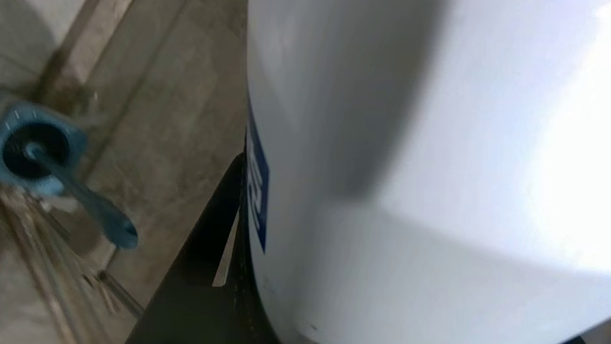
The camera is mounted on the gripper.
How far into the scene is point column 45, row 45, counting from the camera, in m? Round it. 0.67 meters
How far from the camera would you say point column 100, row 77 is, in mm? 699 millimeters
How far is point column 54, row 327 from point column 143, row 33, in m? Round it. 0.57 meters
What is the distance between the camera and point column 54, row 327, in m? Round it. 0.78 meters
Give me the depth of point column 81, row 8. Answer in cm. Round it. 70 centimeters
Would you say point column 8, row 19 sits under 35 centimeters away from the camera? No
